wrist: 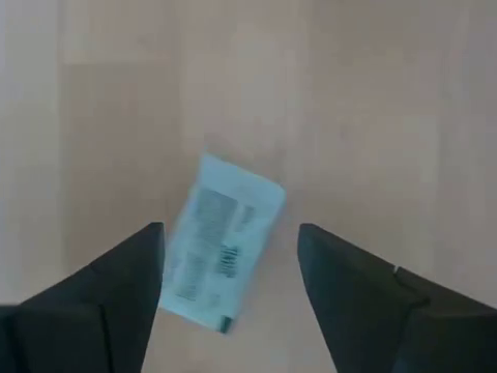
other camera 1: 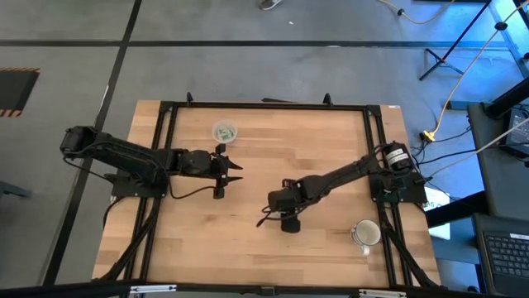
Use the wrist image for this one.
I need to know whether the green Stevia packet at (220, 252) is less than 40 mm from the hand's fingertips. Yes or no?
yes

